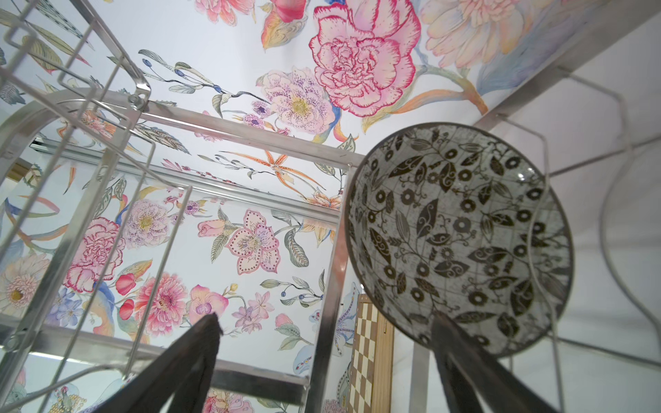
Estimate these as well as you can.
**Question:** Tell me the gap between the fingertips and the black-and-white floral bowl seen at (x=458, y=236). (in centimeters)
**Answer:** 11.9

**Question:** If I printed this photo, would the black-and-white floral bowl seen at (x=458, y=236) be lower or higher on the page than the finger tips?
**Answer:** higher

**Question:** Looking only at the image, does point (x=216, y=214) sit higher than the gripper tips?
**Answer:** yes

